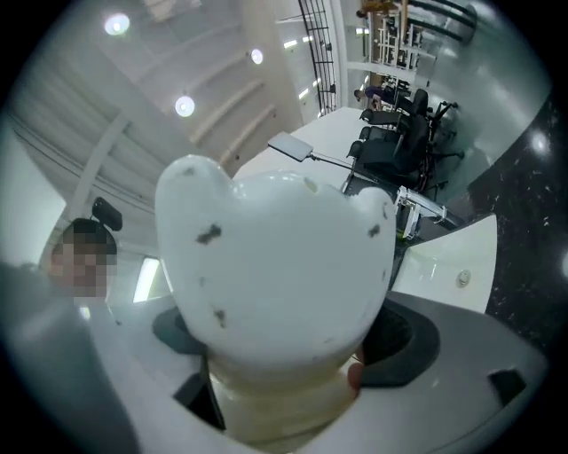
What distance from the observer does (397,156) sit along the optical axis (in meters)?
1.06

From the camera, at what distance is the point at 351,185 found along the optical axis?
1.46 metres

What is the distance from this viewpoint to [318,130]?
282.2cm

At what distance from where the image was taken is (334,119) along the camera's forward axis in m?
2.90

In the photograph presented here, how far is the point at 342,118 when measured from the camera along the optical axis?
2.81m

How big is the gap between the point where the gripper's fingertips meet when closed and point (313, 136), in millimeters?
3446

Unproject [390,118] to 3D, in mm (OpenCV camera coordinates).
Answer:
(1376, -1378, 1201)

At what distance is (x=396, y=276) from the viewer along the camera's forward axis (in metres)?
0.48

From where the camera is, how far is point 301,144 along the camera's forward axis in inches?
49.86

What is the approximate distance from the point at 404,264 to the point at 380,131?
2.50 metres

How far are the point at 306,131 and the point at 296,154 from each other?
96.77 inches

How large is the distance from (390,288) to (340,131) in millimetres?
3219

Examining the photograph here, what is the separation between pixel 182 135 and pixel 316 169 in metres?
1.95

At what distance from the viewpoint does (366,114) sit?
1.41 meters

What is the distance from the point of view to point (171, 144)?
3.140 feet

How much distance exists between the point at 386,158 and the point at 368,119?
72.8cm

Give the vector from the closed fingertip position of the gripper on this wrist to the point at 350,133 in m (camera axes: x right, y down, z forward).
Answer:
(1.410, -1.992, 2.284)

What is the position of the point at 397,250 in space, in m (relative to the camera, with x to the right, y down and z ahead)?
(0.578, 0.139, 0.563)

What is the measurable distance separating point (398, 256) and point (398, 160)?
118.6 centimetres

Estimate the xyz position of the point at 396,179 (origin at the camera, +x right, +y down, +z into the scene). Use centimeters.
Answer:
(143.0, -56.5, 138.0)
